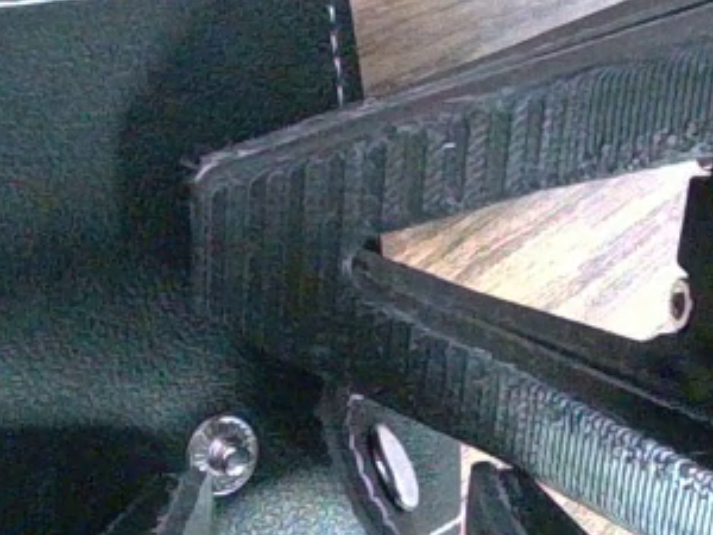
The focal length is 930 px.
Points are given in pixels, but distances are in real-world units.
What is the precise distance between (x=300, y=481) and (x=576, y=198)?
0.079 meters

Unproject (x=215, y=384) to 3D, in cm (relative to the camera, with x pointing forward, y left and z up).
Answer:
(10.4, 1.6, -1.3)

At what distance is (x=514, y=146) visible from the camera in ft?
0.265

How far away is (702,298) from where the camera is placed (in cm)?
11.4

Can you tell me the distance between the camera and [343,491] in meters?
0.119

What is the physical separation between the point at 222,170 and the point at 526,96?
0.095 ft

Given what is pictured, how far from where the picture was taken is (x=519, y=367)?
0.089 meters

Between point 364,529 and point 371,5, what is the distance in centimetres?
7.0

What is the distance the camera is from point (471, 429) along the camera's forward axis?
0.294 ft

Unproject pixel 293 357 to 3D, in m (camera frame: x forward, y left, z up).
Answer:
(0.090, 0.006, -0.008)

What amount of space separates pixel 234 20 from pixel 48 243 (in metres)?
0.031

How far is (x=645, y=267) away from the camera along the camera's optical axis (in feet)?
0.602

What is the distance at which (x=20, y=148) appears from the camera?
0.086 m

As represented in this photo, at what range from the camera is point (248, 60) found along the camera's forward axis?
0.100 m

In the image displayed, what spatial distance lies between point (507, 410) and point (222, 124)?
0.137 feet

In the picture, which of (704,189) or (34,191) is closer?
(34,191)

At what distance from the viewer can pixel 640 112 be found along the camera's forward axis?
0.077 meters

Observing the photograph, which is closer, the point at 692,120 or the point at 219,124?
the point at 692,120

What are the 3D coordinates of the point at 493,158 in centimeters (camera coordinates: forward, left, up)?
(8.1, -1.2, 1.0)

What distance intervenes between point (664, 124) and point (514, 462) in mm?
34
